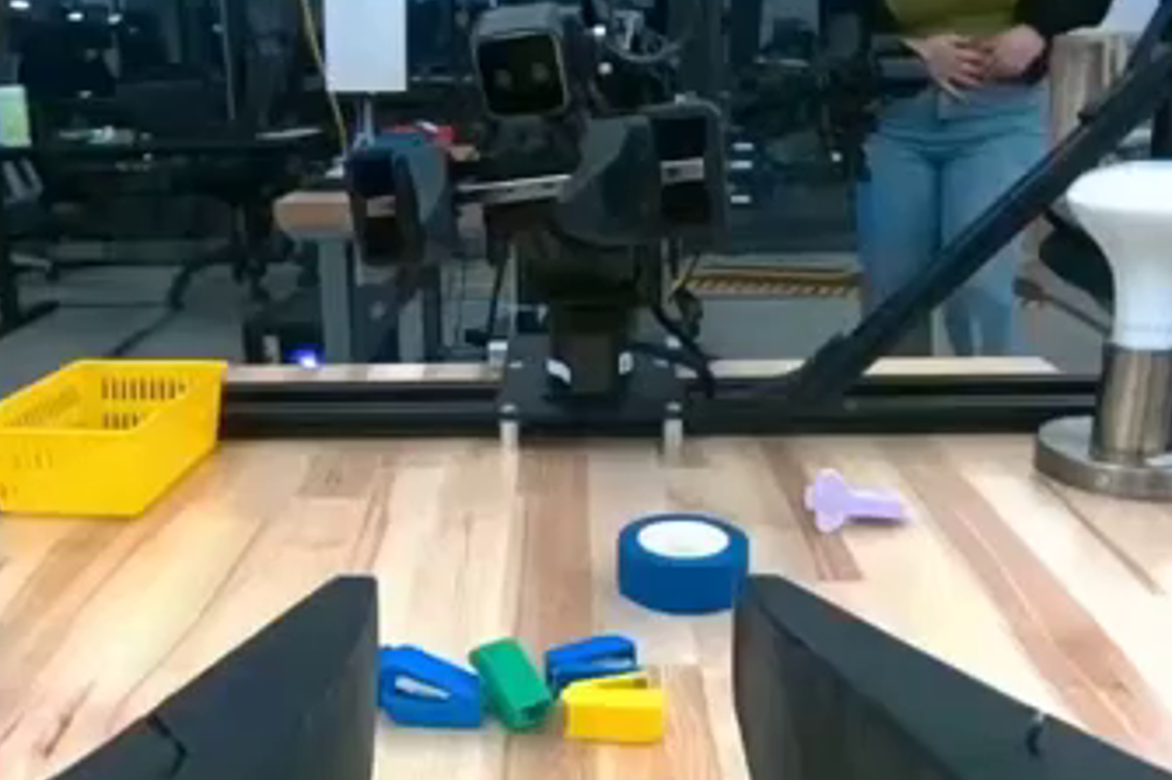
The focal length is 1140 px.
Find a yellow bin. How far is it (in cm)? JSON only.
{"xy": [89, 442], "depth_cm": 64.1}
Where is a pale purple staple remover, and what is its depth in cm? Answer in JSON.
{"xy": [844, 505], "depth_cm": 62.0}
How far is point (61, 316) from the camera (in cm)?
440.3
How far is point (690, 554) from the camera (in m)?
0.522
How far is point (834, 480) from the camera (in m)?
0.647
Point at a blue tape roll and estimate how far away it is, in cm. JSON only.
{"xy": [680, 550], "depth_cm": 52.9}
